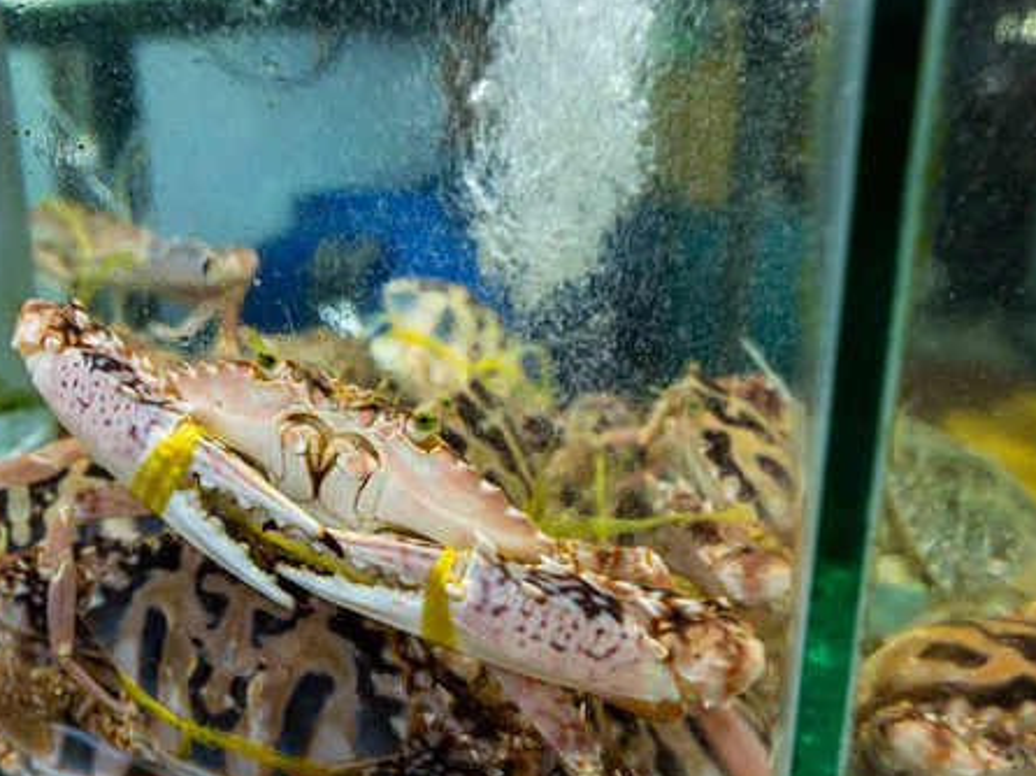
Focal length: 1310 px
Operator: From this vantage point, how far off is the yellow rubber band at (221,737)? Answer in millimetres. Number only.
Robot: 275
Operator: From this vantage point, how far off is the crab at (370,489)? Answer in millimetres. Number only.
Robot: 249
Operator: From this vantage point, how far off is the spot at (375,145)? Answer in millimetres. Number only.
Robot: 243
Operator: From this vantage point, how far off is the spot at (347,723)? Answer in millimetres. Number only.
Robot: 264
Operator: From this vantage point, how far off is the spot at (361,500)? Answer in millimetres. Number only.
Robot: 251
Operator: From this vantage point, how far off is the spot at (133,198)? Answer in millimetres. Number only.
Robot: 269
